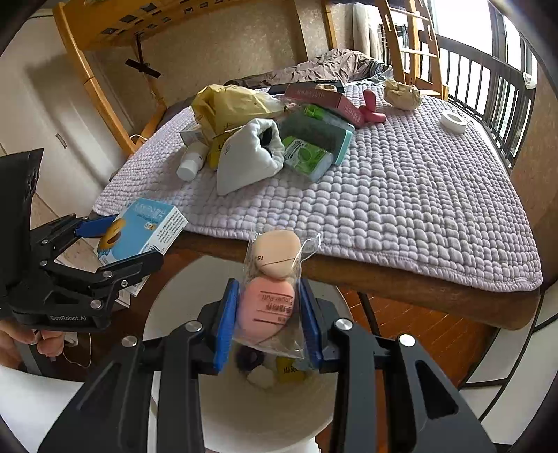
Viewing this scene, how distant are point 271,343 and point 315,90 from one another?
0.260 metres

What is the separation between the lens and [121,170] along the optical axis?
0.373 m

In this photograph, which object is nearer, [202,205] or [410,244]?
[410,244]

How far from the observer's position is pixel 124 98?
1572 mm

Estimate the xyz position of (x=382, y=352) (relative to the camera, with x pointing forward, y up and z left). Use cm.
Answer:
(6.5, -4.5, -4.3)

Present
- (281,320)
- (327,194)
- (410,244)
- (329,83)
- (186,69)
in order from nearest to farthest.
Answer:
(281,320) → (410,244) → (327,194) → (329,83) → (186,69)

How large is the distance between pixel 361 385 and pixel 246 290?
0.250ft

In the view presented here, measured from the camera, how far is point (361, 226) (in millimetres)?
166

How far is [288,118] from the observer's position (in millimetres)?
238

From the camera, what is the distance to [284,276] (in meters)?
0.111

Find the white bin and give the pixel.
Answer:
(265, 411)

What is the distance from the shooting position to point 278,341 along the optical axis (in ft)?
0.325

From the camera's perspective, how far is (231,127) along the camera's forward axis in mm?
256

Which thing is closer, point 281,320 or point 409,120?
point 281,320

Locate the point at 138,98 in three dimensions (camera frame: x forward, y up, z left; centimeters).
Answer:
(164.8, 146.2, 139.8)

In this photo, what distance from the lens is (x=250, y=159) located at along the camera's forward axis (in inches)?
7.51

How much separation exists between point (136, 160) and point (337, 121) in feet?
1.307

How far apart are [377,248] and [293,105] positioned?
21.0 centimetres
